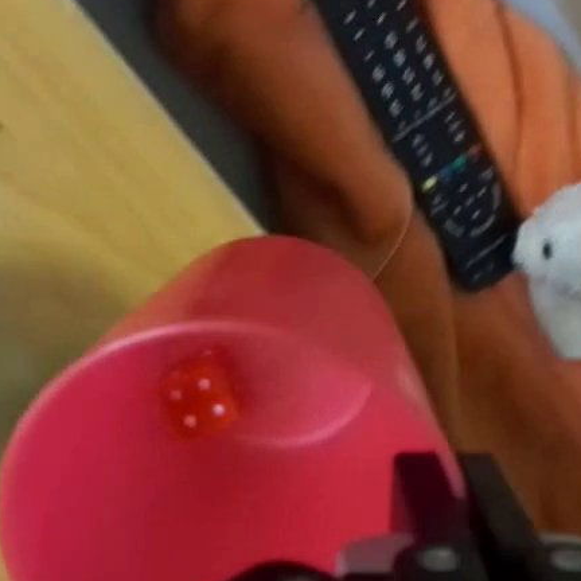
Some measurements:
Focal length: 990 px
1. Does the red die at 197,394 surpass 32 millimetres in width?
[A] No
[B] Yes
A
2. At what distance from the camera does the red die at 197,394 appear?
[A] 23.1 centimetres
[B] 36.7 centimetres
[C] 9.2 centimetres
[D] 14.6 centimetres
A
